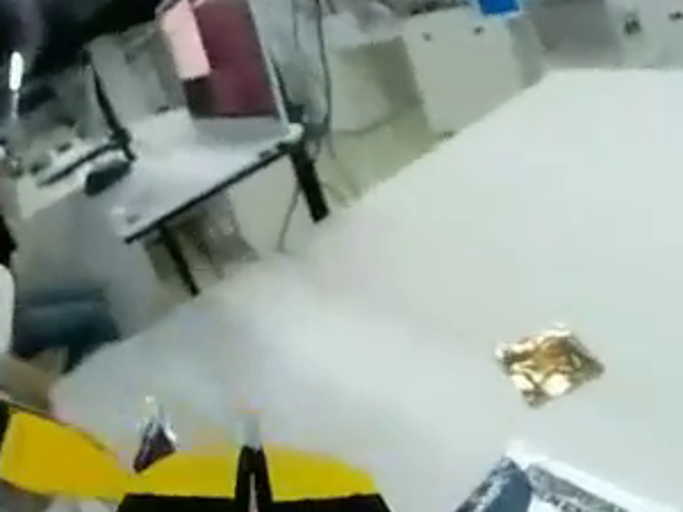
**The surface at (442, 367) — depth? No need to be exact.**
359 millimeters

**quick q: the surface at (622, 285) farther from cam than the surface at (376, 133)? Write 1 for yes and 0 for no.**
0

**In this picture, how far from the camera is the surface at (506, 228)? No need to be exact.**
503 millimeters

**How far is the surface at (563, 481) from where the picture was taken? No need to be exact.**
236 millimeters

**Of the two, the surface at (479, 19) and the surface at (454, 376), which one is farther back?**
the surface at (479, 19)

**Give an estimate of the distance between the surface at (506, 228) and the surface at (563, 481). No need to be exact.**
313 millimeters

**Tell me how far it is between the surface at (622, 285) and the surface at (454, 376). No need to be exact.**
170 millimeters

